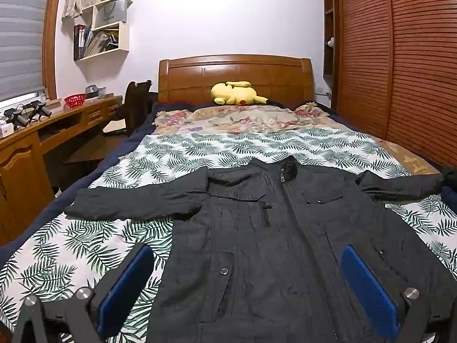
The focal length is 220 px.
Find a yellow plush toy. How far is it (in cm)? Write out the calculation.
Pixel: (236, 93)
Endpoints: (210, 94), (257, 92)
Size in pixels = sqrt((257 - 210)^2 + (94 - 92)^2) = 47 px
Real size: about 39.1 cm
Distance = focal length * real size / size in pixels = 220 * 39.1 / 47 = 183.0 cm
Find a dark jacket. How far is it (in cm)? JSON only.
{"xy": [269, 255], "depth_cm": 38.6}
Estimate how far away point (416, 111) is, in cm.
87.2
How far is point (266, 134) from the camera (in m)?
1.23
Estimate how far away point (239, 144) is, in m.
1.00
